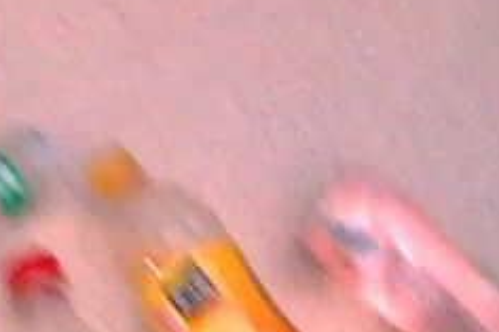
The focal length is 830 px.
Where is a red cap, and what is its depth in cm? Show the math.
Location: (32, 271)
Endpoints: (5, 279), (60, 265)
Span in the image = √((60 − 5)² + (279 − 265)²) = 57 px
Actual span ≈ 2.9 cm
Distance = focal length × actual span / span in the image = 830 × 2.9 / 57 = 42.2 cm
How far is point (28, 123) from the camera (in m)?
0.52
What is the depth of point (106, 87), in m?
0.54
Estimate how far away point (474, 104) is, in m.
0.58
